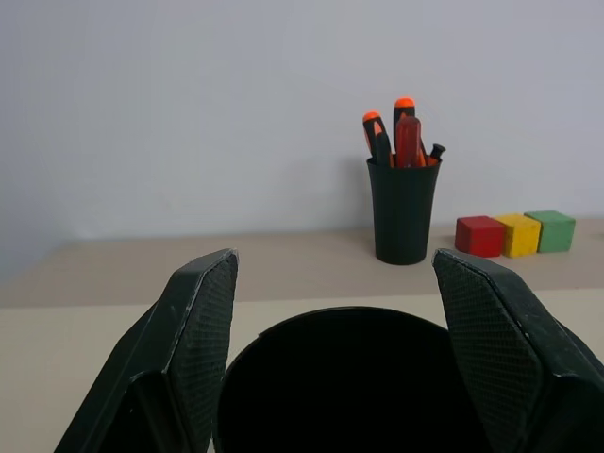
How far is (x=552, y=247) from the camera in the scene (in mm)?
452

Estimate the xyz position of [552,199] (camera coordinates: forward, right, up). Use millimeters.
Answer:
(536, 361, 41)

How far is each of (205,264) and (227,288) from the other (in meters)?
0.013

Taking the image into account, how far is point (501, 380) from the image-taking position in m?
0.069

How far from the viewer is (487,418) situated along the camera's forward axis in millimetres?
74

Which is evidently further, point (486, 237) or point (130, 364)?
point (486, 237)

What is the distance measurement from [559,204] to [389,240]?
0.295 metres

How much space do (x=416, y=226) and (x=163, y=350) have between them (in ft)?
1.292

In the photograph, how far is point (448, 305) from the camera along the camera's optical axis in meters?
0.097

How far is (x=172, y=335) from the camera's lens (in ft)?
0.205

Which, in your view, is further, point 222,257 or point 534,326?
point 222,257

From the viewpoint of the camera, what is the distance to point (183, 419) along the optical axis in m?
0.063

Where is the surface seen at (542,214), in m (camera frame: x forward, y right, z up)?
(0.464, 0.300, 0.016)

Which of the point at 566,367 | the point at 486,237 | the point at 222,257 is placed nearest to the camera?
the point at 566,367

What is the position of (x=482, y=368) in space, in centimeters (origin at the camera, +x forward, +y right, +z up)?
(7.6, 3.7, -2.9)

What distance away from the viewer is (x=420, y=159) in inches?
16.20

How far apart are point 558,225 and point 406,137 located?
225 mm

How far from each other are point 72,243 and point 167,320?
22.94 inches

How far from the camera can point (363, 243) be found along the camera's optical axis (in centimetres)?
48.9

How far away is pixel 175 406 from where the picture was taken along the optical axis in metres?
0.061

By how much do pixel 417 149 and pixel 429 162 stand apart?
0.040m

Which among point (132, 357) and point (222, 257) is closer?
point (132, 357)

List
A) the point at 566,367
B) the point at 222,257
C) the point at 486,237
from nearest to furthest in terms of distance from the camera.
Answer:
1. the point at 566,367
2. the point at 222,257
3. the point at 486,237
